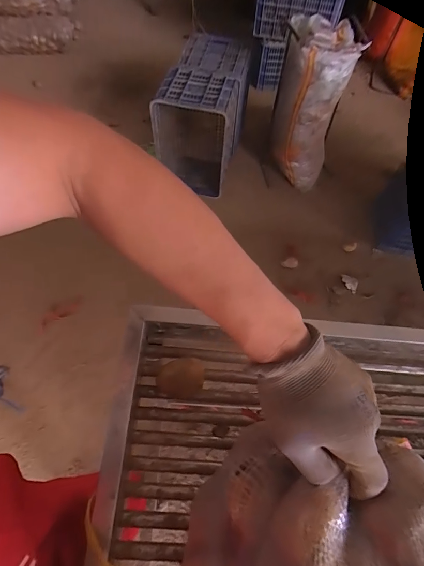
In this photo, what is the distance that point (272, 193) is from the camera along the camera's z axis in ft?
6.192

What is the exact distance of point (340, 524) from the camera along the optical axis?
0.250 metres

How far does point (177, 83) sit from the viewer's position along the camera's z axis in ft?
5.202

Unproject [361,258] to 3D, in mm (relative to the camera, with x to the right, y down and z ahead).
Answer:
(739, -122, 1638)

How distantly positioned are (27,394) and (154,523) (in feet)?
3.617

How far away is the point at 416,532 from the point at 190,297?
23.6cm

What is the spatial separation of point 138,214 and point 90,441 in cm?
125.2

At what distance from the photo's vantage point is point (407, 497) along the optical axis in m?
0.249

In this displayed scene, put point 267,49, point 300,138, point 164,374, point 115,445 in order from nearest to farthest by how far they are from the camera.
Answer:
point 115,445
point 164,374
point 300,138
point 267,49

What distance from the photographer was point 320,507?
0.254 meters

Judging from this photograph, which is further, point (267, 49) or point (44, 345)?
point (267, 49)

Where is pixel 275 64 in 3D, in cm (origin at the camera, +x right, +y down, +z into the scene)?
(44.7, -154.0, 233.8)

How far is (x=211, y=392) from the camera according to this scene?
0.493 metres

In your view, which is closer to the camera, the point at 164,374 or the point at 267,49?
the point at 164,374

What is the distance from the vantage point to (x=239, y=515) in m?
0.286

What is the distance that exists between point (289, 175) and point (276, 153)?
0.455ft

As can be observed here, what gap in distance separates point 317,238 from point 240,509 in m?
1.564

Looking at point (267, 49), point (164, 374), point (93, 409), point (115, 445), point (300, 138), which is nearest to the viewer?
point (115, 445)

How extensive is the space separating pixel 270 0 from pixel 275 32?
190 mm

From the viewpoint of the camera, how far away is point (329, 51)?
140.8 cm

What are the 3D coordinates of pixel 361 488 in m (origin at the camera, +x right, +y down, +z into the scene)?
(0.114, 0.157, 0.253)

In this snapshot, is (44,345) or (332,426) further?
(44,345)

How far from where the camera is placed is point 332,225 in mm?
1745
